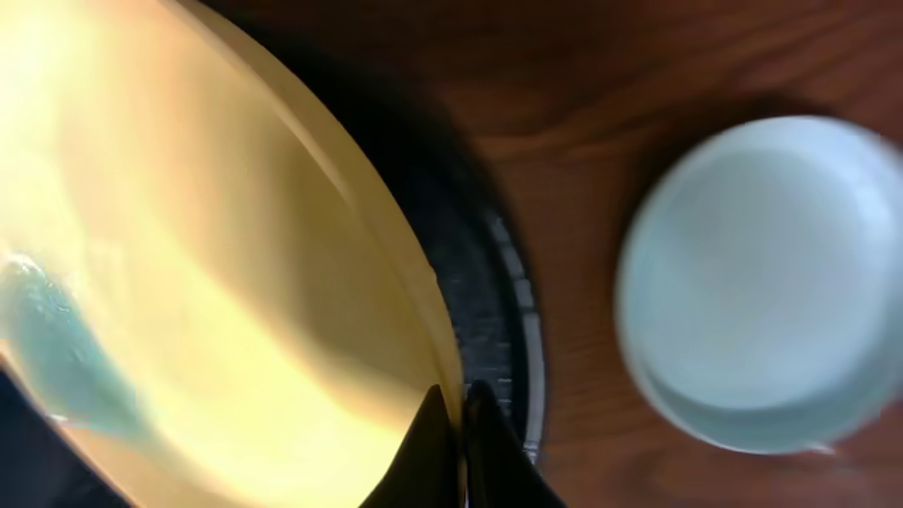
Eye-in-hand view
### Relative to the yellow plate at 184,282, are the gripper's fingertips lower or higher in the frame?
lower

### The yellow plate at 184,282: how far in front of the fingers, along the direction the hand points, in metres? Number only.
0.045

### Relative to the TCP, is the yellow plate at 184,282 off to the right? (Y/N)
N

